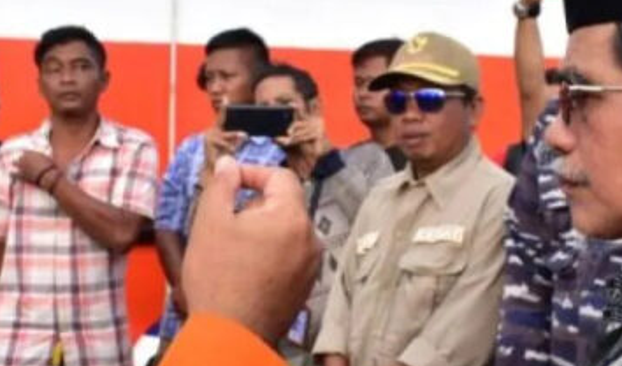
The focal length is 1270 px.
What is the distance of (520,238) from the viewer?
11.5 feet

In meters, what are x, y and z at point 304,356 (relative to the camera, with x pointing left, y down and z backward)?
(0.02, 0.59, -4.36)

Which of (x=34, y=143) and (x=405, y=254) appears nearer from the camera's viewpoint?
(x=405, y=254)

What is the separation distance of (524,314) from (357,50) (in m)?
2.54

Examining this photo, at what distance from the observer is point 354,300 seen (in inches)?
151

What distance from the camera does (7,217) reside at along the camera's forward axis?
15.3ft

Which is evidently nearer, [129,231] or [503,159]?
[129,231]

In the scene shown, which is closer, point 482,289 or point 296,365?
point 482,289

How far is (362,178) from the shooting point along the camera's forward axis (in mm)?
4610

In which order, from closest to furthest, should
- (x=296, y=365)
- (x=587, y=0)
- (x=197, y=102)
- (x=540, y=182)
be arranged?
1. (x=587, y=0)
2. (x=540, y=182)
3. (x=296, y=365)
4. (x=197, y=102)

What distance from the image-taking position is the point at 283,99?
186 inches

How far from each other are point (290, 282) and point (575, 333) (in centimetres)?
202

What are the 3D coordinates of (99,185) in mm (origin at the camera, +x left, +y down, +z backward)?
(767, 10, -4591)

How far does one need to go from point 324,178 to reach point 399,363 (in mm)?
1139

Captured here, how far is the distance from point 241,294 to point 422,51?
2.63m

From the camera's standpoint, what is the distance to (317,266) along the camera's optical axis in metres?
1.45

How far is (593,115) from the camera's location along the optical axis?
189 cm

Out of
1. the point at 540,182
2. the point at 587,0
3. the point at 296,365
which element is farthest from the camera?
the point at 296,365

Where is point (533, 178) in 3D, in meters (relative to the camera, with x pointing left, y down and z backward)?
(-0.60, -0.01, -3.48)

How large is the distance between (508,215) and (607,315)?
170 centimetres

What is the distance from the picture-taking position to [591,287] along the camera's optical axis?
126 inches

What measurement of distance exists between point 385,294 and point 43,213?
1466 mm

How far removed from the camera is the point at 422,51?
3.91 metres
